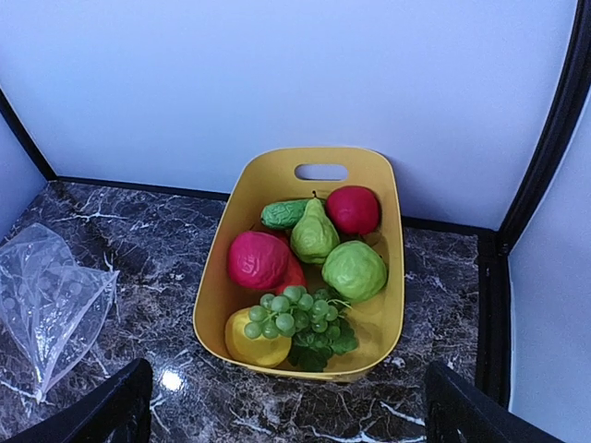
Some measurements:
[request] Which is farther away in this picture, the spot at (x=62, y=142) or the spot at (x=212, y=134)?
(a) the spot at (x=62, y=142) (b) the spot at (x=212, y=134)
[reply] a
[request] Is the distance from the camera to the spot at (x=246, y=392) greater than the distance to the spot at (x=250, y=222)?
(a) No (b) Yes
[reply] a
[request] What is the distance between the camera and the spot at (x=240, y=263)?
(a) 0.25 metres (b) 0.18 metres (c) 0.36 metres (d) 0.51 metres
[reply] c
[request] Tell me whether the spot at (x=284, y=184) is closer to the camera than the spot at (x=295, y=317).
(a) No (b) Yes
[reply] a
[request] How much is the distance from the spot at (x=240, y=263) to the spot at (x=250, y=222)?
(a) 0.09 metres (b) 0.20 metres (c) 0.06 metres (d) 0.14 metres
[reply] a
